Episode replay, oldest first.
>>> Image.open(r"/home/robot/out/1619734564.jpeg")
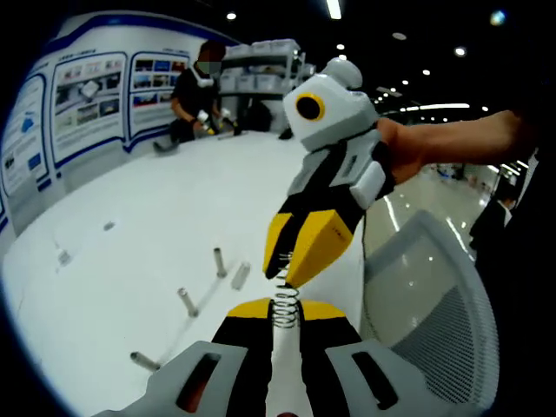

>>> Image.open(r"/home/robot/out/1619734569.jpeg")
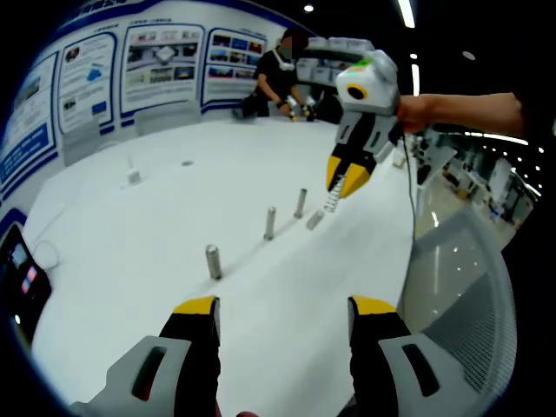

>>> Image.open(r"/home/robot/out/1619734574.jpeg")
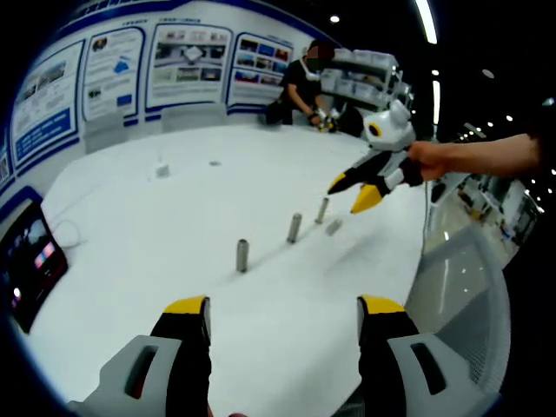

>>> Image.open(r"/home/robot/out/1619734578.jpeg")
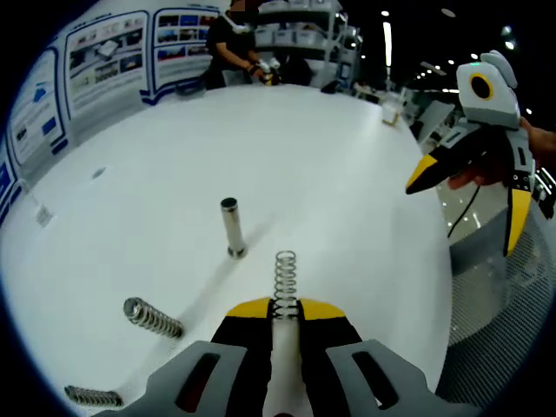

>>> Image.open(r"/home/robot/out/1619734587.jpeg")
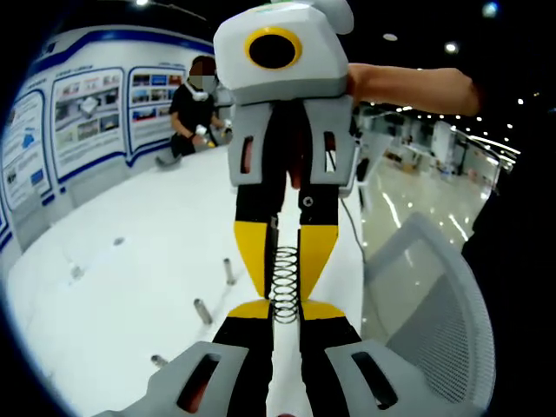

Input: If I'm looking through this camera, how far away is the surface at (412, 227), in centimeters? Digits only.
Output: 27.9
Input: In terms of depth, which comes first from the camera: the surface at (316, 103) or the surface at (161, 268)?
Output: surface at (316, 103)
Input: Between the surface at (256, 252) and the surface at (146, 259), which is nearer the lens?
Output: surface at (256, 252)
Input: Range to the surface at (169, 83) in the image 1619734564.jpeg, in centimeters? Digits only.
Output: 164.2
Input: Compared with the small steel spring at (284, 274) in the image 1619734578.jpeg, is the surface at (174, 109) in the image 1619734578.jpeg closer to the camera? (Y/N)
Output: N
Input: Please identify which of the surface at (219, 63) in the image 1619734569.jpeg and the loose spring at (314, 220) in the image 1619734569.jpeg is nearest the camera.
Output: loose spring at (314, 220) in the image 1619734569.jpeg
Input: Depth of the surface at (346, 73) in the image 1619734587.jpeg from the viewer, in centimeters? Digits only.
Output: 7.9
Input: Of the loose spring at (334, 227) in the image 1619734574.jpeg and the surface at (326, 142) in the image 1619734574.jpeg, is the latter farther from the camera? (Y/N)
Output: Y
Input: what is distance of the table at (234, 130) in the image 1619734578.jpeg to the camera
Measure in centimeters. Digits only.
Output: 36.0
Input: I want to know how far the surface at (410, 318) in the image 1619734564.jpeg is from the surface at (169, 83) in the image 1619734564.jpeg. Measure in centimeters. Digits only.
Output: 286.9
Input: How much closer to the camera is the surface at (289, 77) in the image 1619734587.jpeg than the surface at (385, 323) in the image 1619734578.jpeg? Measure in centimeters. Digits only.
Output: 3.3
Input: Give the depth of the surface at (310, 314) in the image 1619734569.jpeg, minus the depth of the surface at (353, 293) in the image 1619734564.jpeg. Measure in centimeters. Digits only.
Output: -7.4
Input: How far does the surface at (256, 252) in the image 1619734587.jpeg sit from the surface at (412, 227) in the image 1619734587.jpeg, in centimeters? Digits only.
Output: 31.3
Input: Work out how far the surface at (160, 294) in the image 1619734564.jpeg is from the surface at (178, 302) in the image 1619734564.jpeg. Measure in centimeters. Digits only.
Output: 3.7
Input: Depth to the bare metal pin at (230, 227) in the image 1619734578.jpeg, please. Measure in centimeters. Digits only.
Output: 12.7
